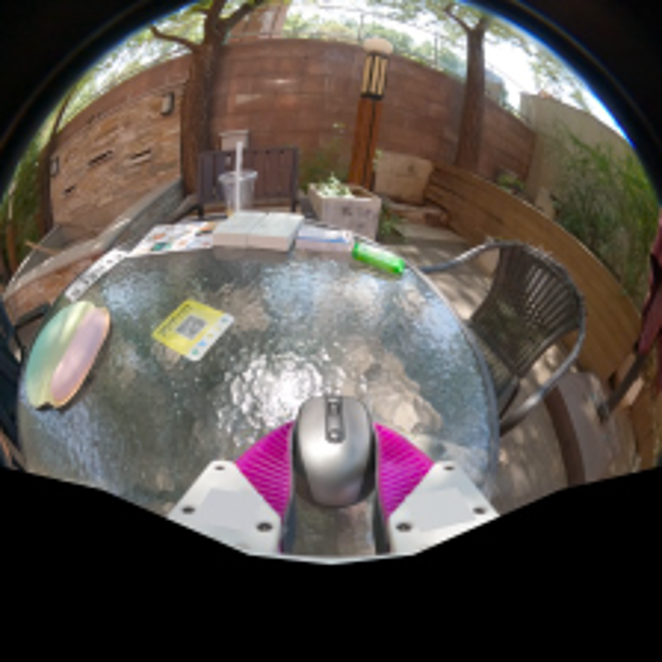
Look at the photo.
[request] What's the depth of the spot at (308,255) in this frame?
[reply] 43.8 centimeters.
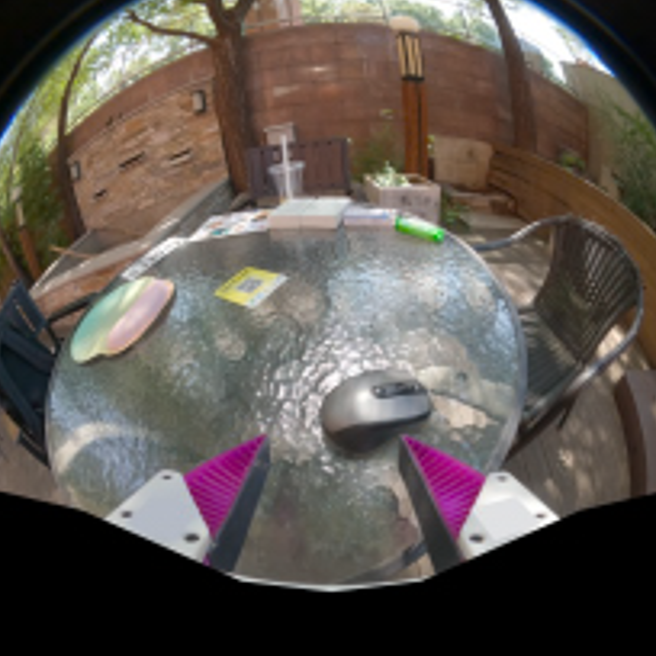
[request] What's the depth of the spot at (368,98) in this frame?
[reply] 241.4 centimeters.
